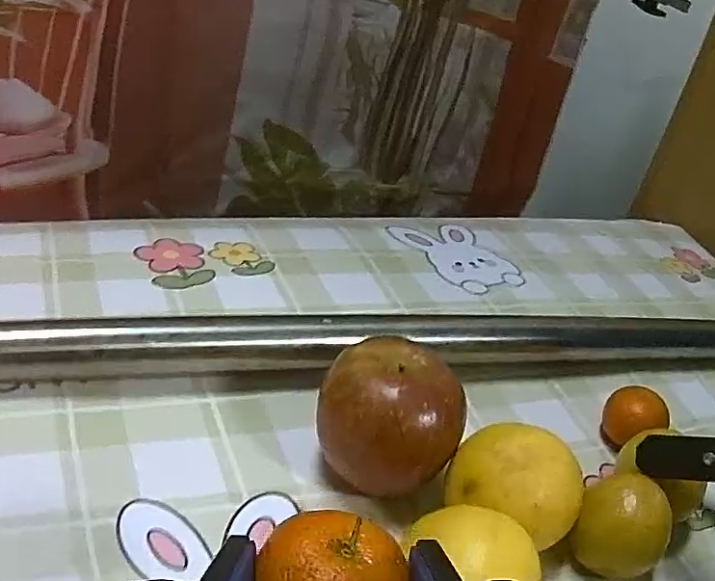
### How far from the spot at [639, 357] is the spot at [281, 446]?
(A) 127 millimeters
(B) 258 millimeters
(B)

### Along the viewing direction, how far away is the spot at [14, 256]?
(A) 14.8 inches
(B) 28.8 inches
(A)

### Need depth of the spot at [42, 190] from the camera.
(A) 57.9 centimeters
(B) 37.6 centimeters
(A)

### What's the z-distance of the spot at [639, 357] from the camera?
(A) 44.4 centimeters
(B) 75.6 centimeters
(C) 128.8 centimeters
(A)

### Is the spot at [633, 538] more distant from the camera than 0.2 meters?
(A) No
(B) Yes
(B)

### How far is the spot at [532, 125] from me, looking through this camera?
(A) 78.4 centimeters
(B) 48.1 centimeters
(A)

